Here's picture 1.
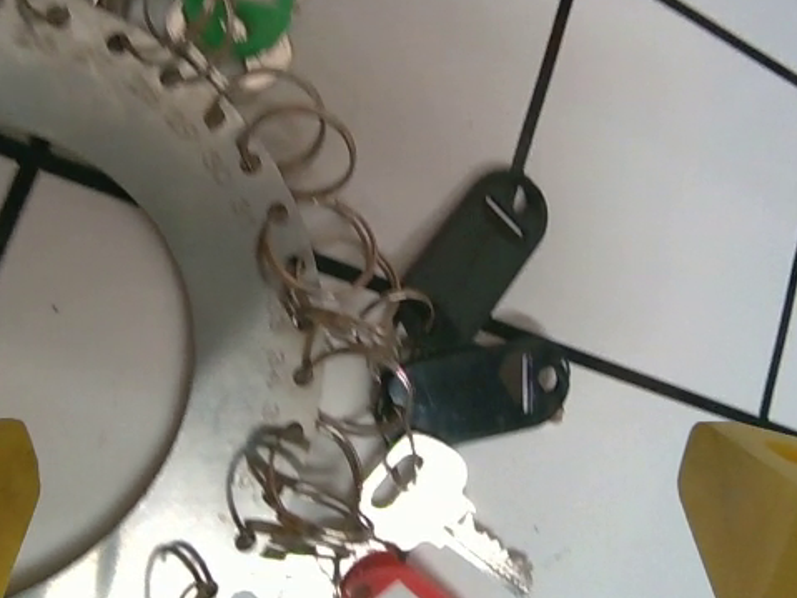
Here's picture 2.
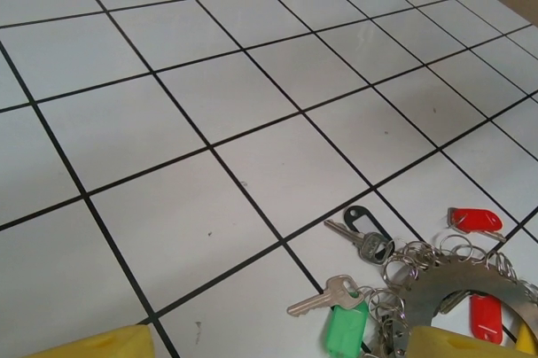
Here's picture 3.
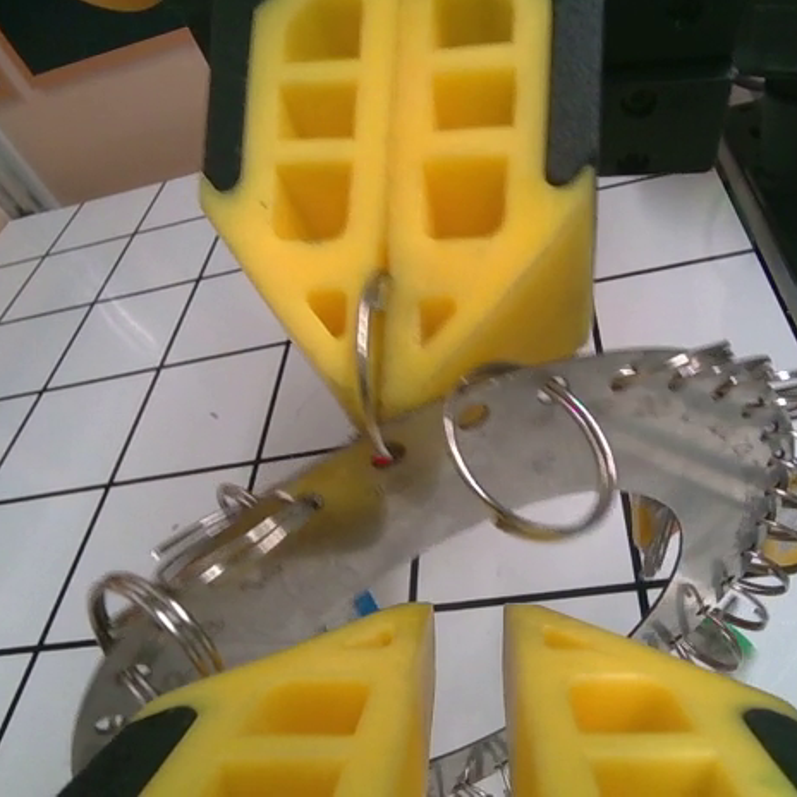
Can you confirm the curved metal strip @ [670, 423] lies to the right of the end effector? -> yes
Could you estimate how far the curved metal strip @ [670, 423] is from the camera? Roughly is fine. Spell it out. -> ten centimetres
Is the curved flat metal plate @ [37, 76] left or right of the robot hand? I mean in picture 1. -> left
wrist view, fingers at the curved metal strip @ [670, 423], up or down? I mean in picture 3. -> up
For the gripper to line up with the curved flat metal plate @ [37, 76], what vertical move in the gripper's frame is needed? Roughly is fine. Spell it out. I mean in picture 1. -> four centimetres up
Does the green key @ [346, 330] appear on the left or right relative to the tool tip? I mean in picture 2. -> right
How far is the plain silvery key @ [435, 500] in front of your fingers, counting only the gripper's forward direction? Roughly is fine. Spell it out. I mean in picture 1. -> four centimetres
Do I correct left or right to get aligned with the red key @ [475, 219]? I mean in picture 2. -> right
